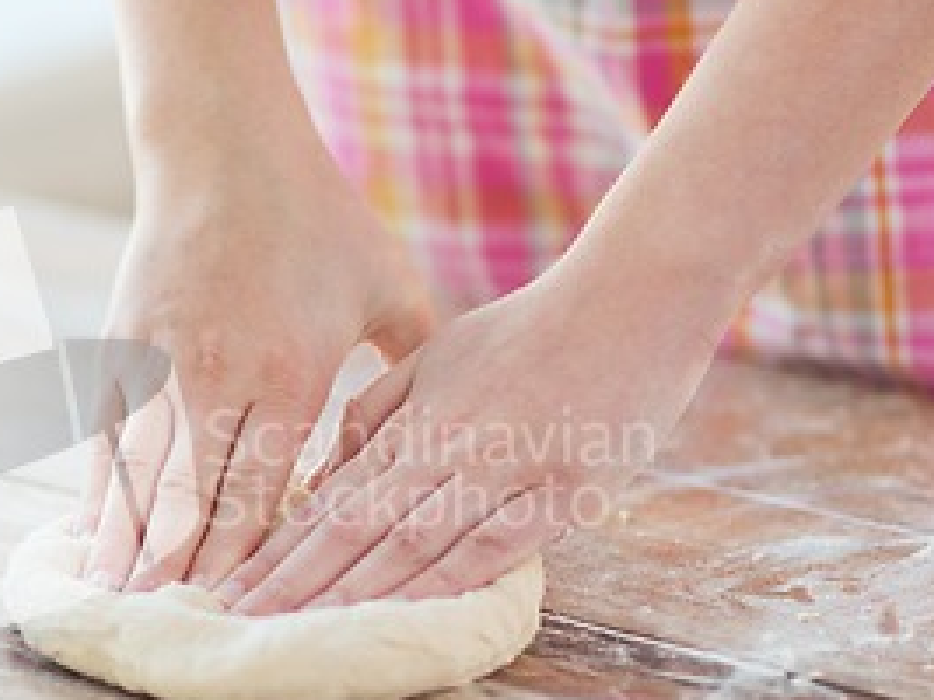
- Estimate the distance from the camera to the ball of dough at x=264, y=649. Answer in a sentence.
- I'd say 1.22 metres.
